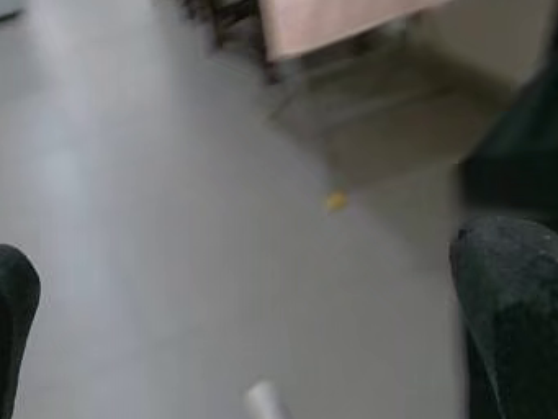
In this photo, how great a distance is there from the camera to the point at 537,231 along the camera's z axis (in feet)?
0.313

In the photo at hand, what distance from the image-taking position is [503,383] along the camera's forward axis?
8.9cm

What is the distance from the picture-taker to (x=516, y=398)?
86 mm

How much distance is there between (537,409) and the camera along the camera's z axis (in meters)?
0.081

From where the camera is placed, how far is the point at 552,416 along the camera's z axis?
79mm

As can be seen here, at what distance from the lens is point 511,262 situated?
9.1cm

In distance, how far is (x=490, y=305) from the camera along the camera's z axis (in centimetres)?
9.3

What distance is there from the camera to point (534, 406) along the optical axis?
82 millimetres

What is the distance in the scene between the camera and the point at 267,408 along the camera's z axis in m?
1.293
